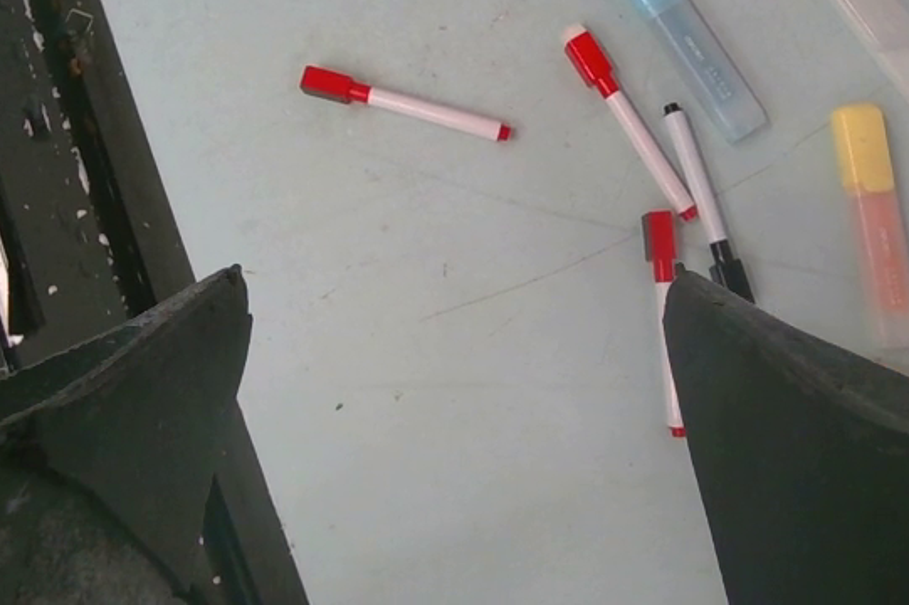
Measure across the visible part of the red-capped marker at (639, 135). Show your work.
Real span ≈ 11.2 cm
Endpoints: (568, 29), (694, 218)
Apparent span = √((694 − 568)² + (218 − 29)²) = 227 px
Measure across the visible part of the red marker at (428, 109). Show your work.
Real span ≈ 10.6 cm
Endpoints: (301, 78), (511, 130)
Apparent span = √((511 − 301)² + (130 − 78)²) = 216 px
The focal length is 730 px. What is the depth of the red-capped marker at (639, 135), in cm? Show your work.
Distance = focal length × real span ÷ apparent span = 730 × 11.2 ÷ 227 = 36.0 cm
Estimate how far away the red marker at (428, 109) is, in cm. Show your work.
Distance = focal length × real span ÷ apparent span = 730 × 10.6 ÷ 216 = 35.8 cm
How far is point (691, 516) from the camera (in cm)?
33.4
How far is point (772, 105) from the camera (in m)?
0.365
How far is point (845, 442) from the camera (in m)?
0.079
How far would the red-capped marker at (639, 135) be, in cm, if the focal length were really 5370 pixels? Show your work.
Distance = focal length × real span ÷ apparent span = 5370 × 11.2 ÷ 227 = 265.0 cm
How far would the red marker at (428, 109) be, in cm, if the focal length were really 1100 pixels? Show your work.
Distance = focal length × real span ÷ apparent span = 1100 × 10.6 ÷ 216 = 54.0 cm
